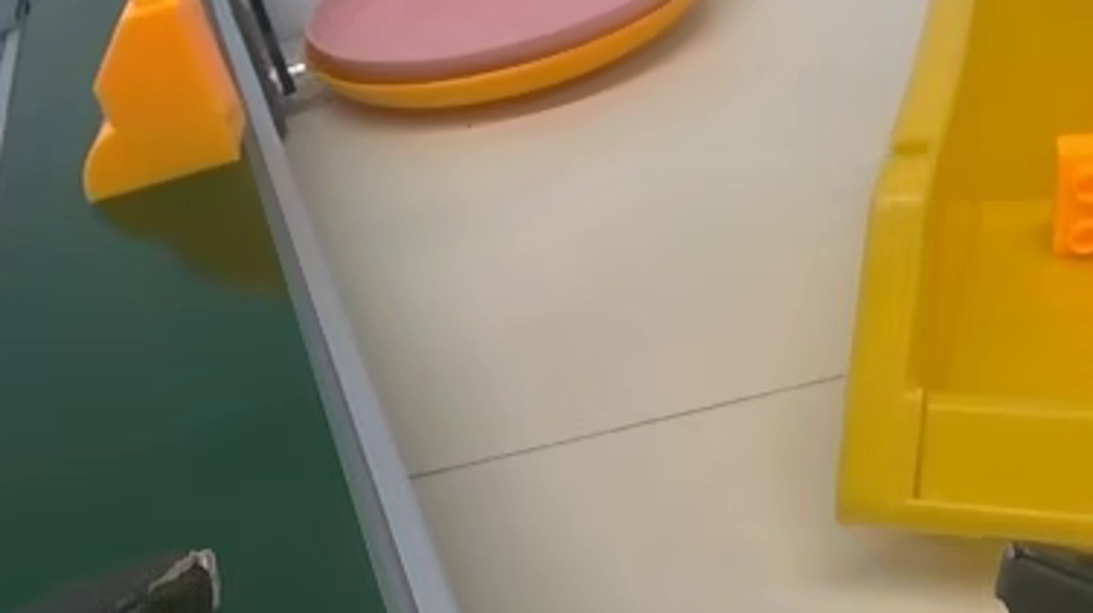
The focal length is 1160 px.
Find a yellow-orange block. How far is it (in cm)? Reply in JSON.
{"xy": [172, 106], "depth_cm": 36.2}
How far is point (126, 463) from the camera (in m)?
0.255
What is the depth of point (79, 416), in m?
0.276
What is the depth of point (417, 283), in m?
0.423
